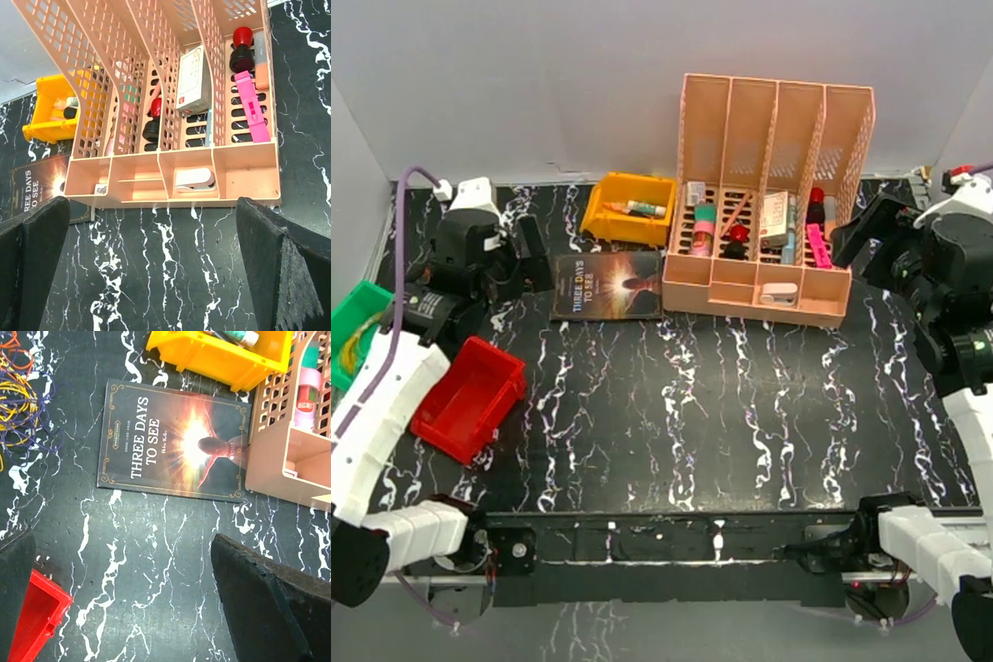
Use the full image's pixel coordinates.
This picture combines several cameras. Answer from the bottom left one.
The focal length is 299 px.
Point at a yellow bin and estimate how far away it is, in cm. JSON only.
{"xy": [222, 355], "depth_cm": 38.4}
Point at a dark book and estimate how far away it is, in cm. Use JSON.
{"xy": [172, 441], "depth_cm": 41.1}
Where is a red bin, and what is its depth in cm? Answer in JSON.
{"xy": [36, 606], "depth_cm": 36.3}
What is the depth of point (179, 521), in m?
0.410
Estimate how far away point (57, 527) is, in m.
0.380
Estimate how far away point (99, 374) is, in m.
0.416
